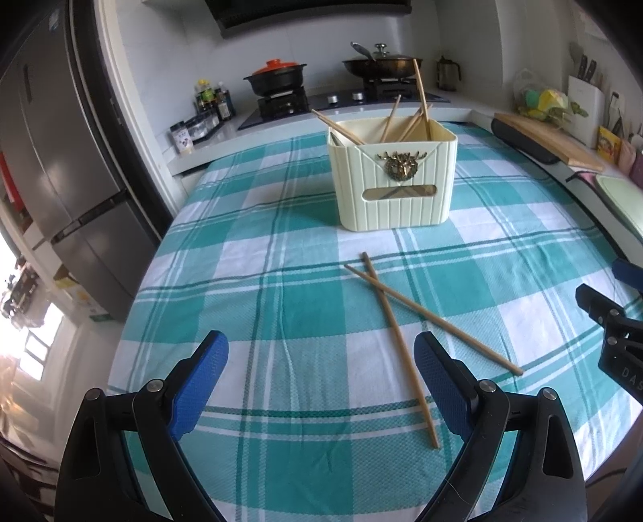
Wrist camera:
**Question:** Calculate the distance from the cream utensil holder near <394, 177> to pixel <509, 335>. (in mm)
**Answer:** Approx. 219 mm

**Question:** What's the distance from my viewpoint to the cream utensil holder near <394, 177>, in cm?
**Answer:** Approx. 26.8 cm

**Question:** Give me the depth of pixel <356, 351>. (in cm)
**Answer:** Approx. 22.2 cm

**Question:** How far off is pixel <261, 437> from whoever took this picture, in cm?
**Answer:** Approx. 17.6 cm

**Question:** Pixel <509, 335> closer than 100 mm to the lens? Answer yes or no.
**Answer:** No

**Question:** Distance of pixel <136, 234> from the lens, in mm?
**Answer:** Approx. 771 mm

